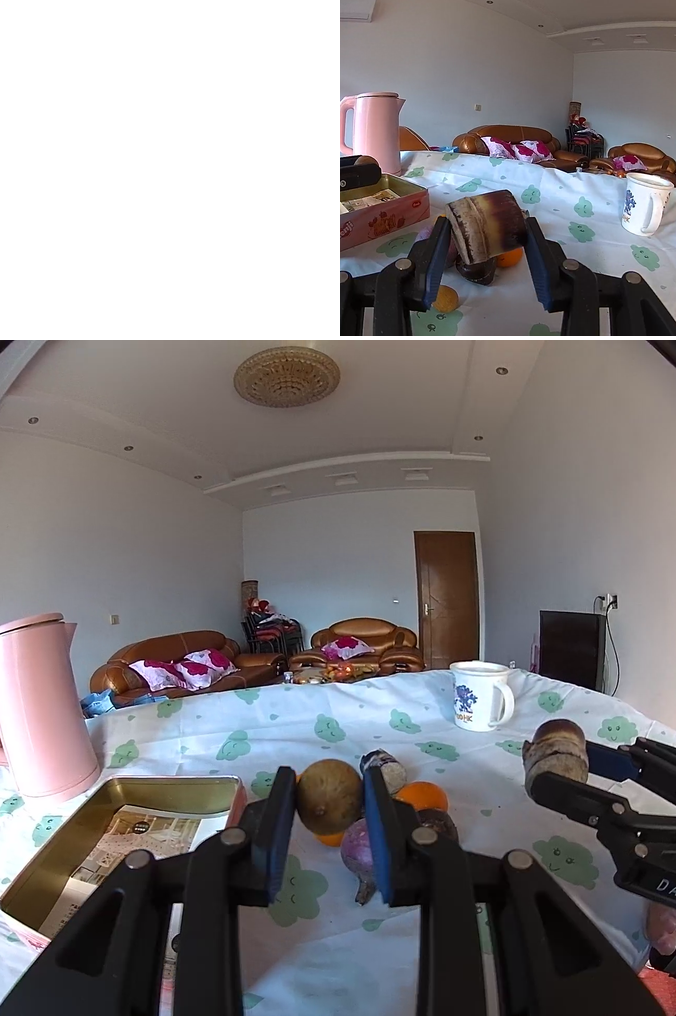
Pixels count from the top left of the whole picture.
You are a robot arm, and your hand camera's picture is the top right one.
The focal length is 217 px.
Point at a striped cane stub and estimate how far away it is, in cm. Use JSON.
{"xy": [484, 226], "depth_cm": 9.9}
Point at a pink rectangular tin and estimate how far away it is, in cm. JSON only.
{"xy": [369, 223], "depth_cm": 25.1}
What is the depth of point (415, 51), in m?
2.424
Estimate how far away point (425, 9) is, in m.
2.328
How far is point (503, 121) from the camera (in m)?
3.446
